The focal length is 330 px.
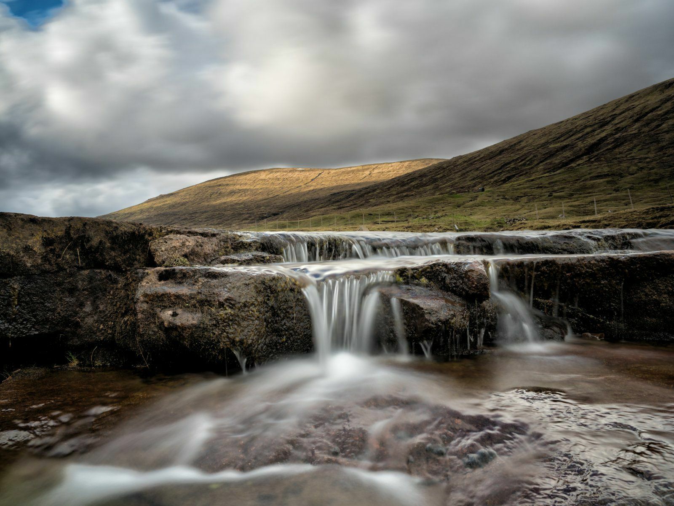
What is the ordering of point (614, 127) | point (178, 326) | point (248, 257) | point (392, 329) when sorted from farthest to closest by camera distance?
1. point (614, 127)
2. point (248, 257)
3. point (392, 329)
4. point (178, 326)

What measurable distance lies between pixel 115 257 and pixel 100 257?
0.25 m

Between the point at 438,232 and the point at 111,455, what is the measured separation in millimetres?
22114

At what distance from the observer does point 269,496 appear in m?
2.81

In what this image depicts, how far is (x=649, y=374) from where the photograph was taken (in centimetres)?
500

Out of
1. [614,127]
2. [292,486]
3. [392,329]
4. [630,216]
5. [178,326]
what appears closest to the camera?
[292,486]

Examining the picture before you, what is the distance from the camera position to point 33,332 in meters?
5.80

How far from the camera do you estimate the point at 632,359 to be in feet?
18.8

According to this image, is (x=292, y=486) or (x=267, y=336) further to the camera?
(x=267, y=336)

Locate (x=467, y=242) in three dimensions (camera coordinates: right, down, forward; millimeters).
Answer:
(6068, -498, 15500)

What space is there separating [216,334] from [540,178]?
75.0m

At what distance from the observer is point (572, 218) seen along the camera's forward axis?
31.9 metres

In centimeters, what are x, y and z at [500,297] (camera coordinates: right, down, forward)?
(365, 100, 748)

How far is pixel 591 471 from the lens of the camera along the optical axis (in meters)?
2.75

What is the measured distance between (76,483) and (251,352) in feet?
8.67

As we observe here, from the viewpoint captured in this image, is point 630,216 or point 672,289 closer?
point 672,289

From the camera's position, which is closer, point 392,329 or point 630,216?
point 392,329

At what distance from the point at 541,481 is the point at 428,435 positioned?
112 cm

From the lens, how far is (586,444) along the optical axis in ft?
10.3

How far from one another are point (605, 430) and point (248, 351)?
4709 mm

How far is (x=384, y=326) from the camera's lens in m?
6.54

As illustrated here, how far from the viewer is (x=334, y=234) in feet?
50.5

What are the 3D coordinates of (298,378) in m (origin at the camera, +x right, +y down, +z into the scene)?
(-0.64, 2.08, 5.57)
